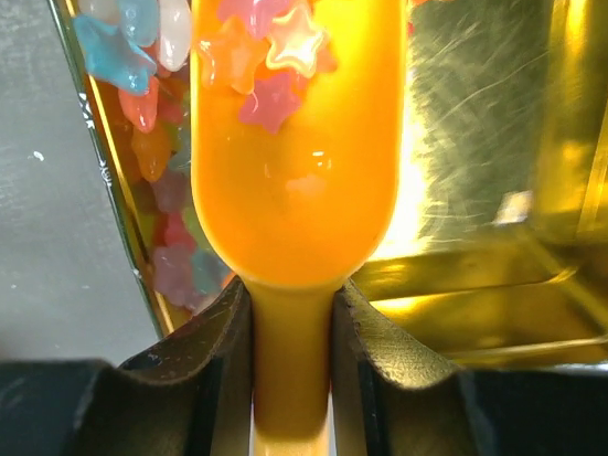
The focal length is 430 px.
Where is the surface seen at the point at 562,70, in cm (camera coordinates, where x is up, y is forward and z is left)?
(6.4, 17.2, -10.6)

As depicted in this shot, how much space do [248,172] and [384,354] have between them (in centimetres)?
5.3

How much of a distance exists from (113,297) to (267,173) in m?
0.137

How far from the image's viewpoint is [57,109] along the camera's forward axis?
0.161 meters

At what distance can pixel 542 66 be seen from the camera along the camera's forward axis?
6.86 inches

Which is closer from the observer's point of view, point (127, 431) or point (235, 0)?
point (127, 431)

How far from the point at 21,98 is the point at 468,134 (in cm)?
17.8

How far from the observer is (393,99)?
106 millimetres

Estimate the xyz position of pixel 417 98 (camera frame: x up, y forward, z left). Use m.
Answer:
(0.054, 0.180, -0.048)

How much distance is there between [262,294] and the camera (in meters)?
0.108

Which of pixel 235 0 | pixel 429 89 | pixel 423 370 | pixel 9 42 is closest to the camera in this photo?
pixel 423 370

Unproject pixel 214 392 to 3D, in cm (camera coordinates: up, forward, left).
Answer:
(-2.5, 6.7, 1.4)

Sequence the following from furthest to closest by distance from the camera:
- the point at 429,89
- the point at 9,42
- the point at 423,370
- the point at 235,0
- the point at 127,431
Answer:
1. the point at 429,89
2. the point at 9,42
3. the point at 235,0
4. the point at 423,370
5. the point at 127,431

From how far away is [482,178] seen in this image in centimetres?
19.6

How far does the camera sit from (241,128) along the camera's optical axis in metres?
0.103

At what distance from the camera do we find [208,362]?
0.069 meters

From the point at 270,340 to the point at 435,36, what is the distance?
0.134 m

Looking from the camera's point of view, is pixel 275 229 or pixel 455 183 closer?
pixel 275 229

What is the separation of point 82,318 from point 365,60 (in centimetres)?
17.6

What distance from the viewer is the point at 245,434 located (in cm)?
9.8

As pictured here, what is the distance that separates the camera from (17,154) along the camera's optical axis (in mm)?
163

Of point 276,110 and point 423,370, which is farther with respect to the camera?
point 276,110

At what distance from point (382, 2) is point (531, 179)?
0.426 feet
